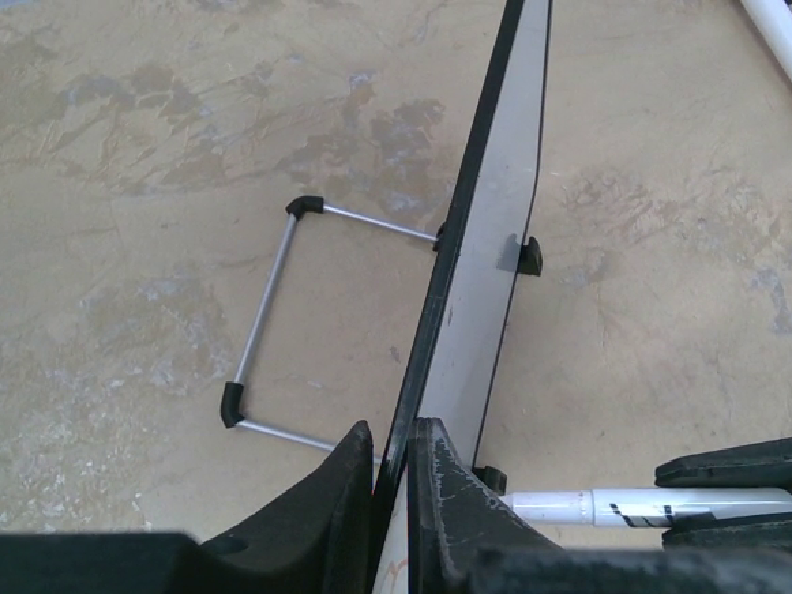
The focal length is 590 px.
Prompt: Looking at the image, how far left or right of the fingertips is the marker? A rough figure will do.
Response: Right 5 cm

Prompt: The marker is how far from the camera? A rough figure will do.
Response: 15 cm

